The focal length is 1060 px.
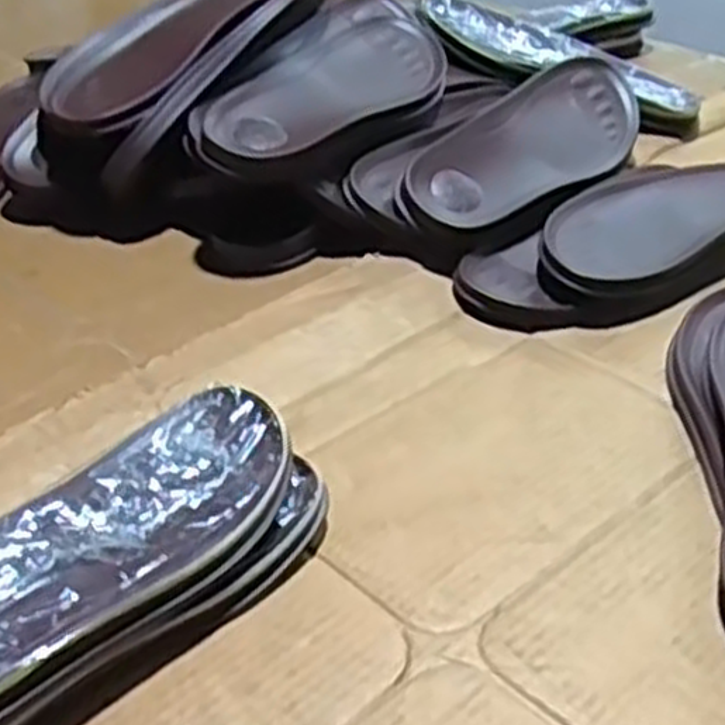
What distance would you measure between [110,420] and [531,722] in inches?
11.19

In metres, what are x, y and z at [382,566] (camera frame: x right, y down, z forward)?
(0.009, 0.098, 0.510)

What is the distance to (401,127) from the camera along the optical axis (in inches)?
30.84

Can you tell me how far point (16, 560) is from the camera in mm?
462

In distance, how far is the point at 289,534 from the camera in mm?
504

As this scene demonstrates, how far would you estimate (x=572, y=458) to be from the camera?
22.91 inches

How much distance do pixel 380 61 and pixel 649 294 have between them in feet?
0.915

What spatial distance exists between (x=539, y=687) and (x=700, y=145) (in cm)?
60.8

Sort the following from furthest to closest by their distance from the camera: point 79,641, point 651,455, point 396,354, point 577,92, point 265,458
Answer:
point 577,92 > point 396,354 > point 651,455 > point 265,458 > point 79,641

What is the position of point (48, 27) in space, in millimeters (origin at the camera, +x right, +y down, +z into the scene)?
(-370, -396, 1258)

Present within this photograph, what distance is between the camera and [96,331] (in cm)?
67.1

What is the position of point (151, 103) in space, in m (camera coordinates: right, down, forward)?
(-0.145, -0.178, 0.732)

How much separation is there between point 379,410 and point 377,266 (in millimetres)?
130

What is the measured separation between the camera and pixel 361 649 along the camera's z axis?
0.468 metres

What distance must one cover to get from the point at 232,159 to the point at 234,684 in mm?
365

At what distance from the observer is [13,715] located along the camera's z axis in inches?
16.47

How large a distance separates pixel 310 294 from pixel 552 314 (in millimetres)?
160

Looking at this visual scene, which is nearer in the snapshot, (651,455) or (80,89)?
(651,455)

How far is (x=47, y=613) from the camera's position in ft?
1.432

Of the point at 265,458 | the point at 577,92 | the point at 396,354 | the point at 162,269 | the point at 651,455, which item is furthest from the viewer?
the point at 577,92

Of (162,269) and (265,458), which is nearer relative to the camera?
(265,458)

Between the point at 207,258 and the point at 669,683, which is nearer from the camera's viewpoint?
the point at 669,683

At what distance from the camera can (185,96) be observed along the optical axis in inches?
29.21
